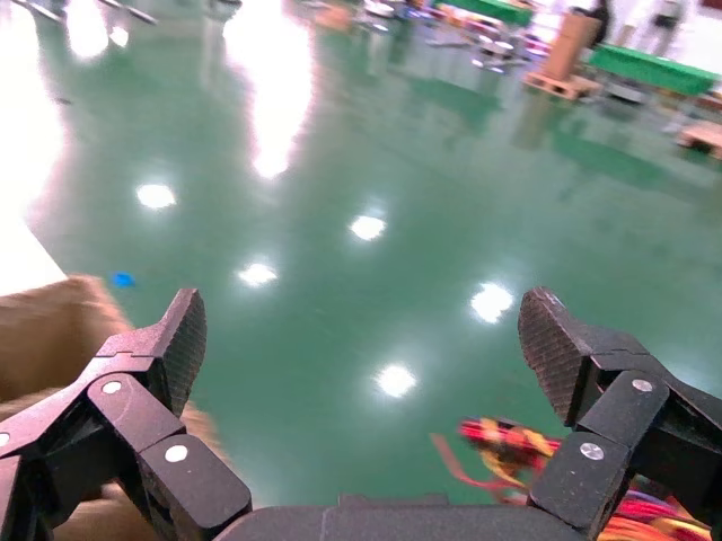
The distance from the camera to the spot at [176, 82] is 10.2 feet.
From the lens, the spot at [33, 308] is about 1.2 feet away.
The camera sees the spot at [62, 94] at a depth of 8.7 feet.
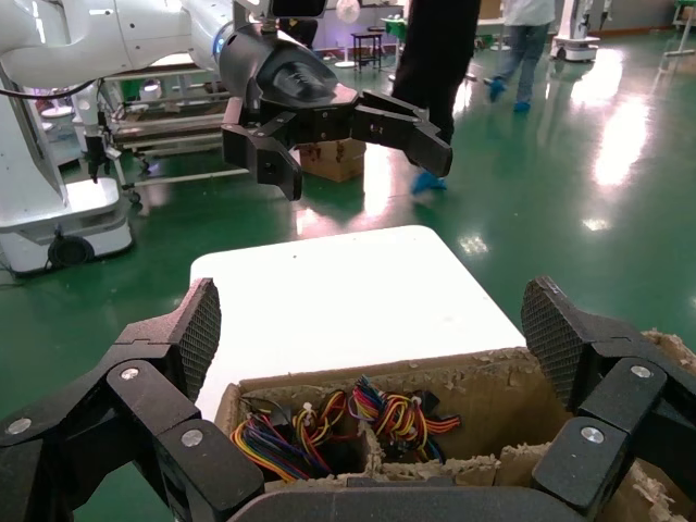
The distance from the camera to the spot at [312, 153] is 9.8 feet.
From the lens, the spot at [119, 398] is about 0.3 feet away.
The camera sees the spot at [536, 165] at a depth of 9.9 feet.
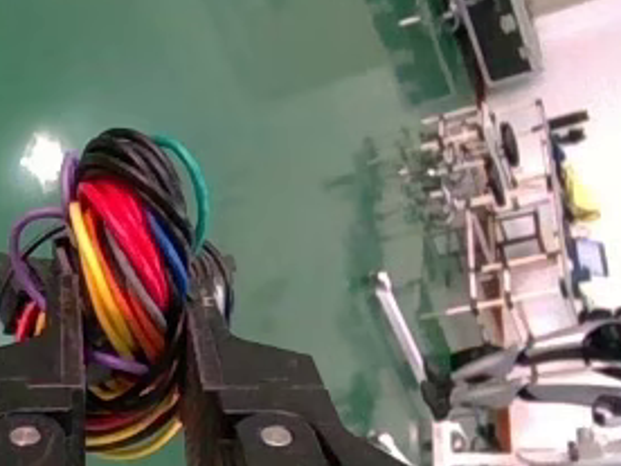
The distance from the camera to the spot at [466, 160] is 15.1 feet.
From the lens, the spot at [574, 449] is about 12.1 feet away.
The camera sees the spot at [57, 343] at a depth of 0.4 feet.
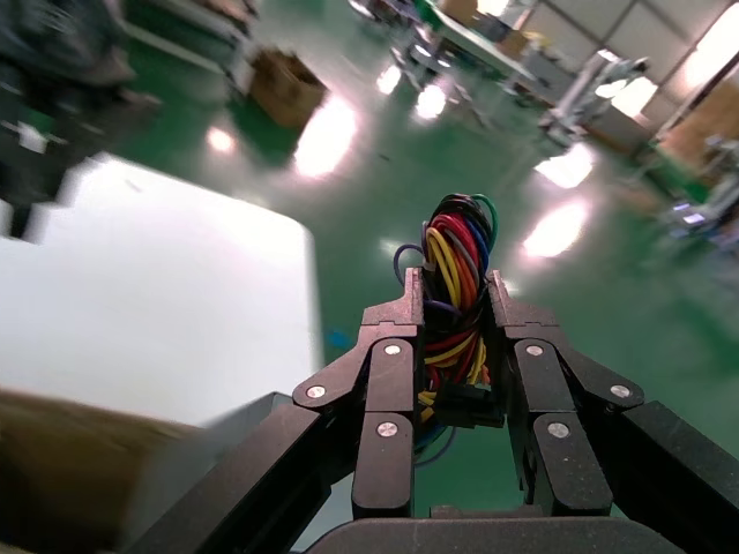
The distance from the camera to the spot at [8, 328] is 2.2 feet.
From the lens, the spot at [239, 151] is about 8.1 feet away.
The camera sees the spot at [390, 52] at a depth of 15.6 feet.
